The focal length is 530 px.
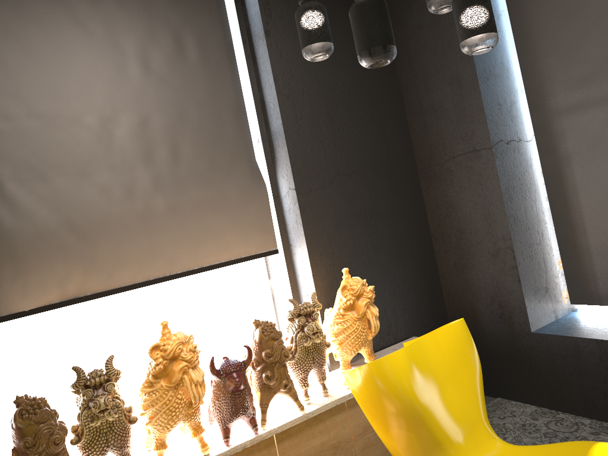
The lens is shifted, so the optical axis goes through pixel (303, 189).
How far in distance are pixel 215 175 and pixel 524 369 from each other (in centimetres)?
237

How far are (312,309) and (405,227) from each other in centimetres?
130

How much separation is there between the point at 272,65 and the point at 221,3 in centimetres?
58

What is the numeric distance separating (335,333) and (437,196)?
56.5 inches

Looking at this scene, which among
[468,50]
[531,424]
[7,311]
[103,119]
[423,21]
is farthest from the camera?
[468,50]

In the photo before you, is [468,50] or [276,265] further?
[468,50]

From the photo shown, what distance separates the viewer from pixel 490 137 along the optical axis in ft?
11.1

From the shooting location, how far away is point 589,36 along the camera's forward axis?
3207 millimetres

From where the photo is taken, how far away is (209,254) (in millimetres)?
3210

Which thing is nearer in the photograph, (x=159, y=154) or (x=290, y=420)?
(x=290, y=420)

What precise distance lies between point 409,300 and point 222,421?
5.67 ft

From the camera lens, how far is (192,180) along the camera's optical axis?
10.5 ft

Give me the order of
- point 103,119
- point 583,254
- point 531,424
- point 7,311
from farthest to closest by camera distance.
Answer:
point 583,254
point 531,424
point 103,119
point 7,311

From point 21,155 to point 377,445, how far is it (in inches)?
97.8

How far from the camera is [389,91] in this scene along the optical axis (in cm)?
391

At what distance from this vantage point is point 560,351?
3203mm

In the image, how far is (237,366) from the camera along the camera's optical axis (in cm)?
249

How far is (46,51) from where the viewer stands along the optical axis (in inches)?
113

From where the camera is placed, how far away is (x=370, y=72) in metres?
3.84

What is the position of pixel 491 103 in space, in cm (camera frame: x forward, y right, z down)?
(345, 123, -57)

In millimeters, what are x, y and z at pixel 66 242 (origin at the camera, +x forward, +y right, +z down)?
(2771, -1255, 278)

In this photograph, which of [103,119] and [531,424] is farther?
[531,424]

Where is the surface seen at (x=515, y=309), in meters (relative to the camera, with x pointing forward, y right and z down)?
(3.43, 1.38, 0.78)
